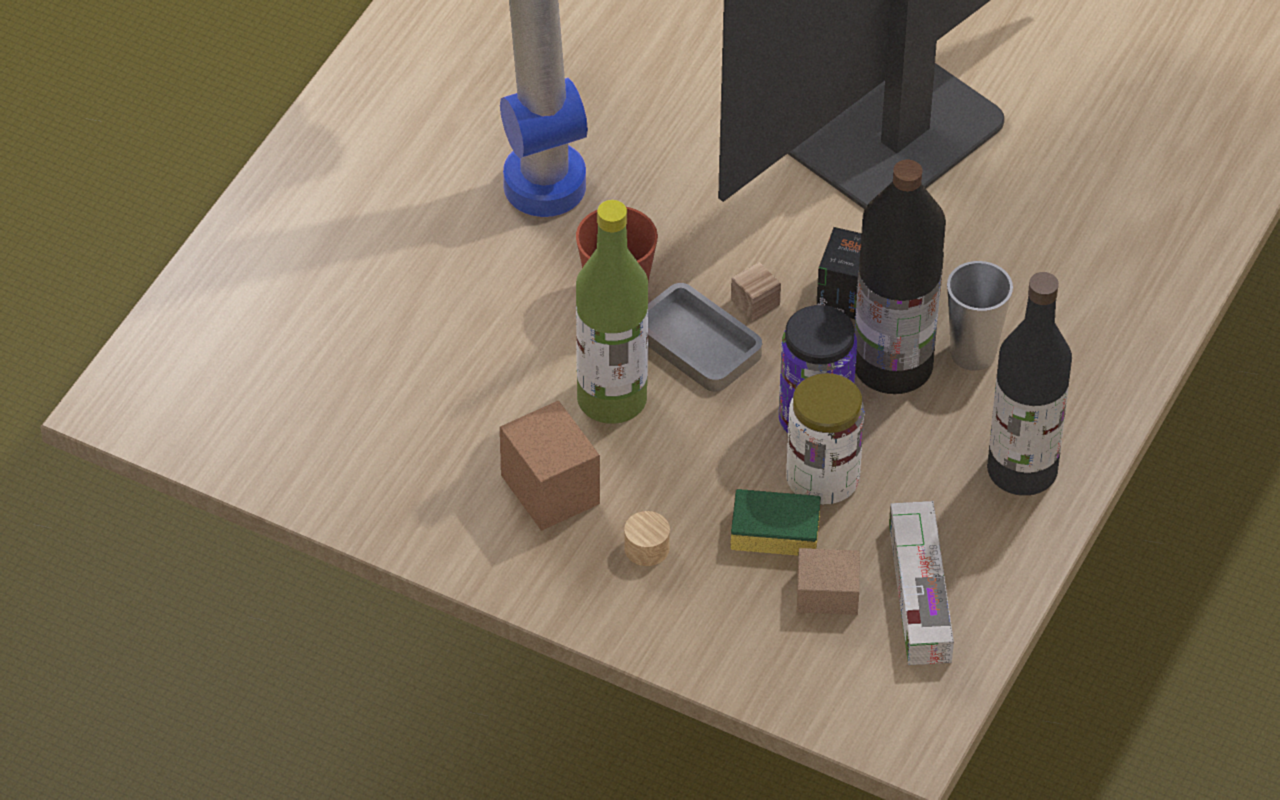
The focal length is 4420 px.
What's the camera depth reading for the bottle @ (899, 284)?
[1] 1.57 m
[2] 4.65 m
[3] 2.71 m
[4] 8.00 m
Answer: [2] 4.65 m
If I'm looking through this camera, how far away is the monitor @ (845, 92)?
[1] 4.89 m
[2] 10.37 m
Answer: [1] 4.89 m
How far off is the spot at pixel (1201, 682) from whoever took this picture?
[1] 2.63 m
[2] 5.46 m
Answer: [2] 5.46 m
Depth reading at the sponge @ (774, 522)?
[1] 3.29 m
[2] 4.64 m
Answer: [2] 4.64 m
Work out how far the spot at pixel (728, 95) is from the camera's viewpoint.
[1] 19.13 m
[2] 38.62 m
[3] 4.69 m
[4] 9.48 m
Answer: [3] 4.69 m
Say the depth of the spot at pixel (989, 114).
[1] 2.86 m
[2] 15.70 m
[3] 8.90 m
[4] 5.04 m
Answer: [4] 5.04 m
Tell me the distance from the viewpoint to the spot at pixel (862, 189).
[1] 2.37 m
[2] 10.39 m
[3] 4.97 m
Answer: [3] 4.97 m
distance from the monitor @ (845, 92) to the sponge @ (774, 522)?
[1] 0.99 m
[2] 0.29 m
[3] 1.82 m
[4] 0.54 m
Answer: [4] 0.54 m
